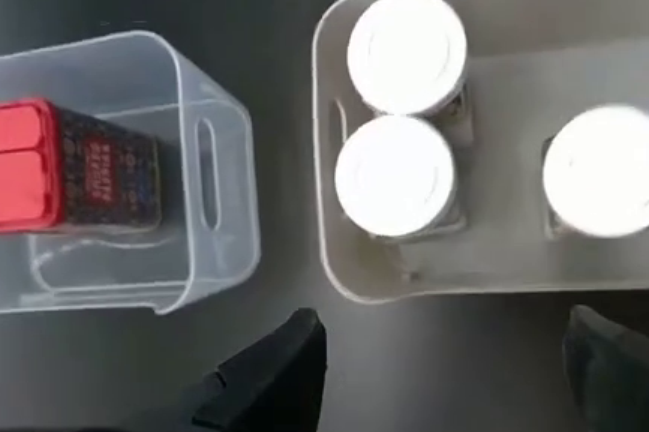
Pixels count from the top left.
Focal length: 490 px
(1) To tow the red lid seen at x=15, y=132 further from the centre of the photo, which side of it should the rope be tied to, left or right?
A. right
B. left
Solution: B
(2) Which way should the wrist camera pan, right or left, to bring the red spice box seen at x=66, y=168 to the middle of the image?
A. right
B. left
Solution: B
